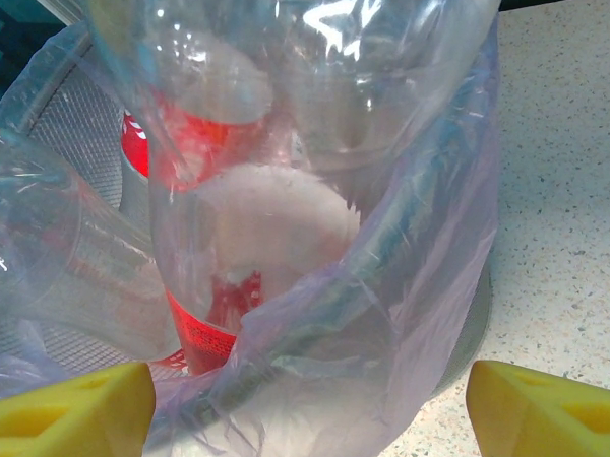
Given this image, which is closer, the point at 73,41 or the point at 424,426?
the point at 73,41

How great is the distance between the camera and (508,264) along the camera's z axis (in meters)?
0.337

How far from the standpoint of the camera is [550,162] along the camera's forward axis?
35.6cm

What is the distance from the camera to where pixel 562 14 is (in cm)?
41.2

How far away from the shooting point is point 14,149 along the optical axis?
0.222 metres

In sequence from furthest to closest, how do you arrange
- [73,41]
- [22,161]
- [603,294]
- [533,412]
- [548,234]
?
[548,234] → [603,294] → [73,41] → [22,161] → [533,412]

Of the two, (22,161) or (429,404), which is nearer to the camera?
(22,161)

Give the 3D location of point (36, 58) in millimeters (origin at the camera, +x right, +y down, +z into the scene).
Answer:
(-163, -103, 240)

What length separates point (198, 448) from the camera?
9.7 centimetres

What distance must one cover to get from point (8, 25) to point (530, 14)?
750 mm

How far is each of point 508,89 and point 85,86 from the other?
38.5 cm

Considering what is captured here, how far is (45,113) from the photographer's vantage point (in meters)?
0.244

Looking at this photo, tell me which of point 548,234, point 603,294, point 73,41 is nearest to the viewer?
point 73,41

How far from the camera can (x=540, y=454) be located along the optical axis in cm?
6.5

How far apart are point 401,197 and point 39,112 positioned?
9.68 inches

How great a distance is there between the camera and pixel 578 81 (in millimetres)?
374

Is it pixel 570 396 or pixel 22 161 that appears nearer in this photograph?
pixel 570 396

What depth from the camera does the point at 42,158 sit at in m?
0.228

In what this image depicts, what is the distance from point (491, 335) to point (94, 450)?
1.046 feet

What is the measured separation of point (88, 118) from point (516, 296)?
1.135 feet

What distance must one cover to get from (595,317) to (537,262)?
57 millimetres

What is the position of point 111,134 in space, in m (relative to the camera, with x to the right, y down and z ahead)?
(-0.131, -0.063, 0.267)

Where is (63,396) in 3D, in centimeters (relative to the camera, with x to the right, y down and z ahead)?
(-4.4, 3.1, 7.2)
